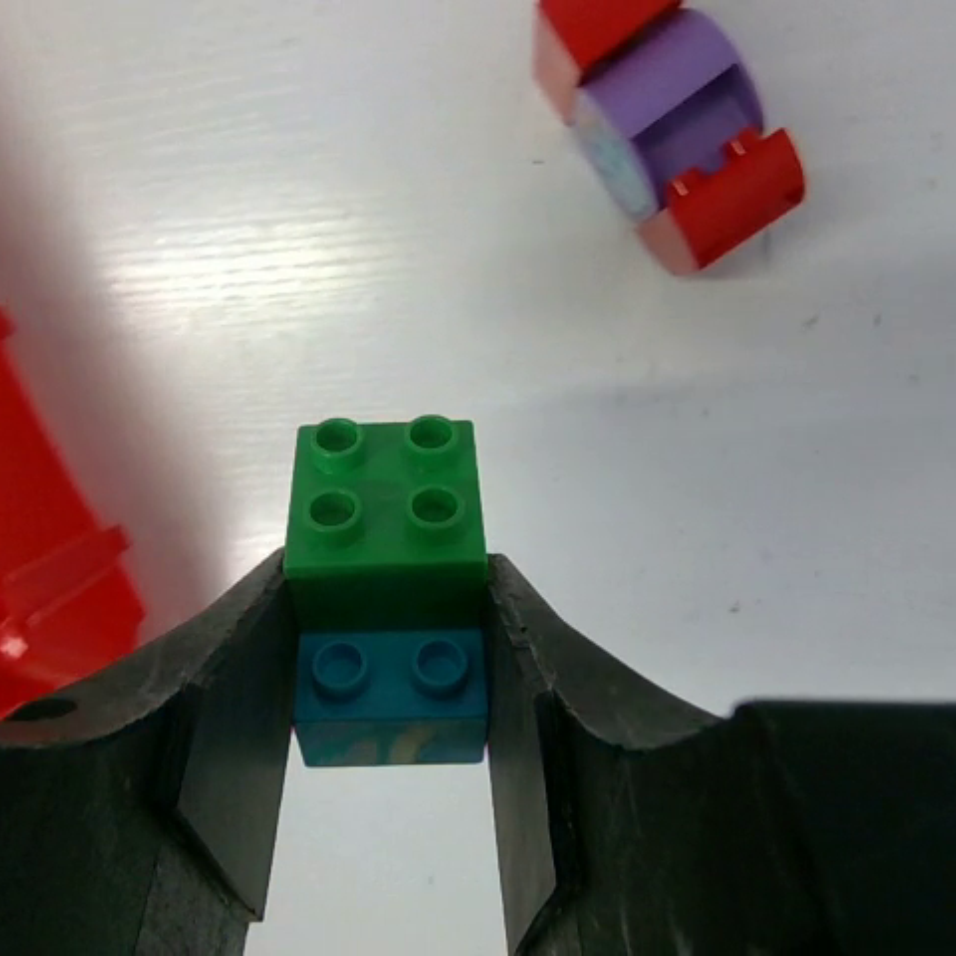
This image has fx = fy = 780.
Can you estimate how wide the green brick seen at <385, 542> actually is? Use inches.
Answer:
I'd put it at 1.3 inches.
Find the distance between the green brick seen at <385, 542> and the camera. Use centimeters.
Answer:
It's roughly 13.0 centimeters from the lens.
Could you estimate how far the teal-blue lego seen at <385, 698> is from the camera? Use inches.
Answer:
That's 5.1 inches.
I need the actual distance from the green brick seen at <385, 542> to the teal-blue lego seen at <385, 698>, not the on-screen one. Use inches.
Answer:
It's about 1.0 inches.
